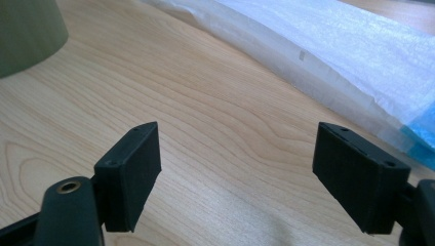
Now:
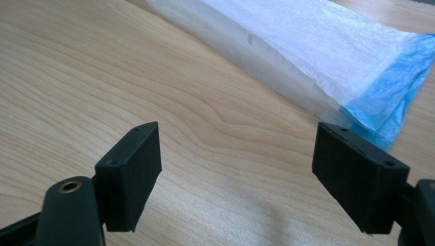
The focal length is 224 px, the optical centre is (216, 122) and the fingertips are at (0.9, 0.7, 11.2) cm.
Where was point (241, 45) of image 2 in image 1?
[291, 61]
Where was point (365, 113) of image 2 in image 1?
[431, 133]
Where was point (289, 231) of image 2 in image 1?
out of view
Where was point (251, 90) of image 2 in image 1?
[302, 106]
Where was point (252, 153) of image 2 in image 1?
[308, 168]
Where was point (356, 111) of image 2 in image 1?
[420, 131]
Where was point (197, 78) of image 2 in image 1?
[248, 92]
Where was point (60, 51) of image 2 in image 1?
[121, 65]
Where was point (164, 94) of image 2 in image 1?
[218, 107]
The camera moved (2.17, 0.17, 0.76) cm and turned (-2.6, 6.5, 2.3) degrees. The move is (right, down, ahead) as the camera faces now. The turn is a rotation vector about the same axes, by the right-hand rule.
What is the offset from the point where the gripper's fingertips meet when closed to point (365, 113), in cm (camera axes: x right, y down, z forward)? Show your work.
Same point in image 1: (431, 133)
Lens distortion: small
With the camera's turn undone = (431, 133) rotated by (2.6, -6.5, -2.3) degrees = (387, 115)
Parallax in x = 387 - 365 = 22 px
Pixels from centre = 387 - 216 = 171 px
Depth = (focal length · move right - pixels from centre · move ahead) / parallax = (224 · 2.17 - 171 · 0.76) / 22 = (486.08 - 129.96) / 22 = 356.12 / 22 = 16.2 cm
Right of the camera = (x - centre x) · depth / focal length = (365 - 216) · 16.2 / 224 = 10.8 cm
Down from the camera = (y - centre y) · depth / focal length = (113 - 122) · 16.2 / 224 = -0.7 cm
From the fingertips = (right, down, depth) - fingertips = (10.8, -0.7, 16.2) - (0.9, 0.7, 11.2) = (9.9, -1.4, 5.0) cm
Is that point where the fingertips would close? no
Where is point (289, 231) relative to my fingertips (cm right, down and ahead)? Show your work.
Same point in image 1: out of view, so can't triangulate
Depth by eye ≈ 12.1 cm
Right of the camera = (x - centre x) · depth / focal length = (289 - 216) · 12.1 / 224 = 3.9 cm
Down from the camera = (y - centre y) · depth / focal length = (231 - 122) · 12.1 / 224 = 5.9 cm
From the fingertips = (right, down, depth) - fingertips = (3.9, 5.9, 12.1) - (0.9, 0.7, 11.2) = (3.0, 5.2, 0.9) cm
Is that point where the fingertips would close? no
